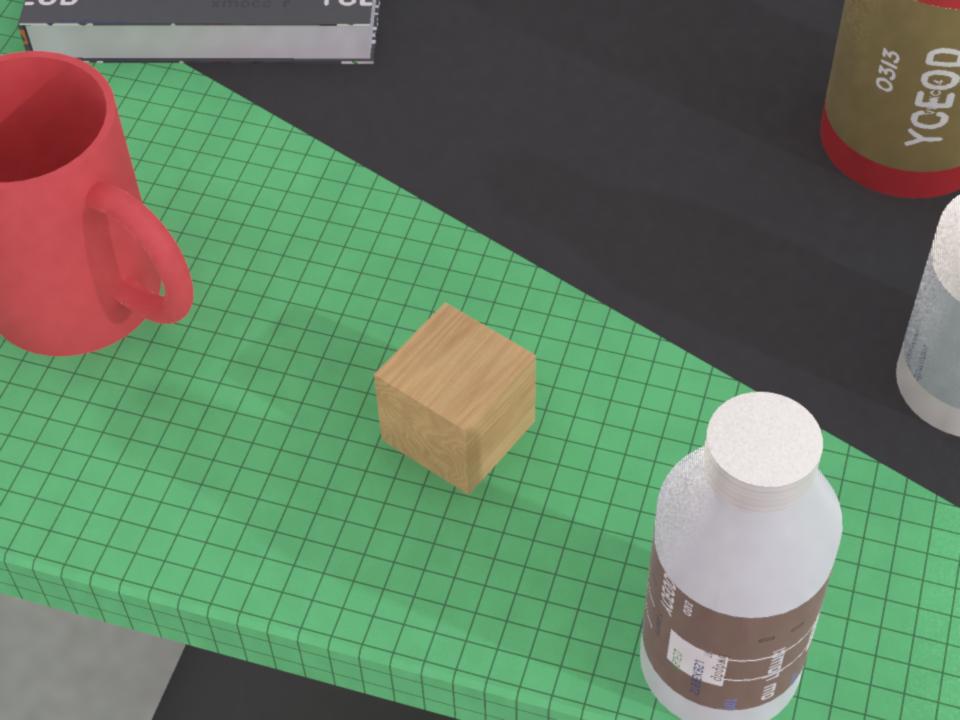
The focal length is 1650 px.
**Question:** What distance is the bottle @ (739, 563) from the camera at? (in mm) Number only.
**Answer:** 443

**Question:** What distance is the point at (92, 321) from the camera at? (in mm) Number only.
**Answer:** 598

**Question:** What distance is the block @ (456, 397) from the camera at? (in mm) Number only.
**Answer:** 546

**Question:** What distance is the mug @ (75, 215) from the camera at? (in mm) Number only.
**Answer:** 557

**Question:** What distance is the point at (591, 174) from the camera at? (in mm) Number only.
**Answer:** 659

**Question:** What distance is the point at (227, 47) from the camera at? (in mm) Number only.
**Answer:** 698

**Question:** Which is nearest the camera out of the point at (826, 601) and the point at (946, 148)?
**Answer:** point at (826, 601)

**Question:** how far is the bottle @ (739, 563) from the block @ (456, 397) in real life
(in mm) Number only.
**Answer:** 136

